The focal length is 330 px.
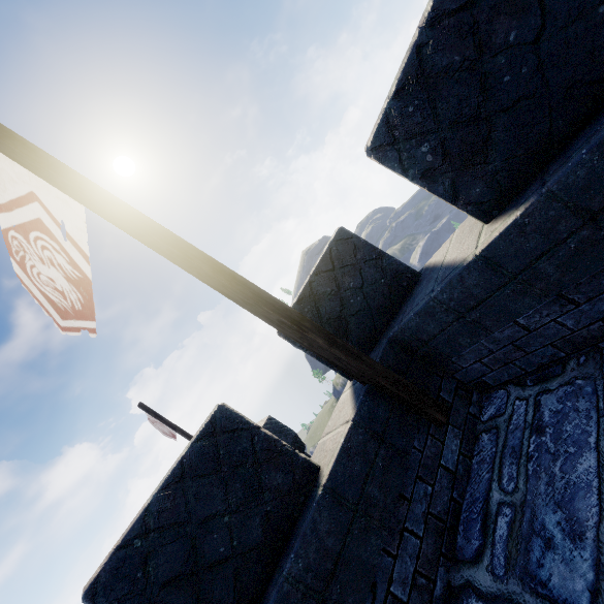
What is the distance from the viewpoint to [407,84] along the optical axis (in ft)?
6.03

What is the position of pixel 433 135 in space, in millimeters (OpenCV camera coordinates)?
(801, -1012, 1957)

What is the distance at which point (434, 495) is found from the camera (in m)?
2.50

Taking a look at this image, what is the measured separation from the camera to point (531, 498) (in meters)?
1.98

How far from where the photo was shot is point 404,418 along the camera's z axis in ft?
9.00

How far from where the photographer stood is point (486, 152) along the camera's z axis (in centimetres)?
188

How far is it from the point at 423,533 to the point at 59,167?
4294 mm

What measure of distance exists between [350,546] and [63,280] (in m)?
4.34

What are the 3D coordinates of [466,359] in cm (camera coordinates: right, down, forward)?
(142, 50, 281)

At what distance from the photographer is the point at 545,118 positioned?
164 centimetres

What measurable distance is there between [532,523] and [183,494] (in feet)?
7.27

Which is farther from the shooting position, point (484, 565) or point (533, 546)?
point (484, 565)

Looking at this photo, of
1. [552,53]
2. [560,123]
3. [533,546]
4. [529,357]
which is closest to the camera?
[552,53]

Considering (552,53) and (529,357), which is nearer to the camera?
(552,53)

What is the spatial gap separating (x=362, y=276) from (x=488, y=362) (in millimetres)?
1384

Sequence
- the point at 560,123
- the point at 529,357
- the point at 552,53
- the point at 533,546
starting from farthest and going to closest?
the point at 529,357 > the point at 533,546 > the point at 560,123 > the point at 552,53

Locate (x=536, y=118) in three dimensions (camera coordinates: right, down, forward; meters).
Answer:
(1.22, -0.96, 1.65)

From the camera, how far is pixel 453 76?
1.71 metres

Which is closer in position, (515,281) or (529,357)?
(515,281)

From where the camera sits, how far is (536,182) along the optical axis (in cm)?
178

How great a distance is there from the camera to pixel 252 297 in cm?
287

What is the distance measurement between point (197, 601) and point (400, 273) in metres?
2.96

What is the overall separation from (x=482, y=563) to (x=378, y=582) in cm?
66
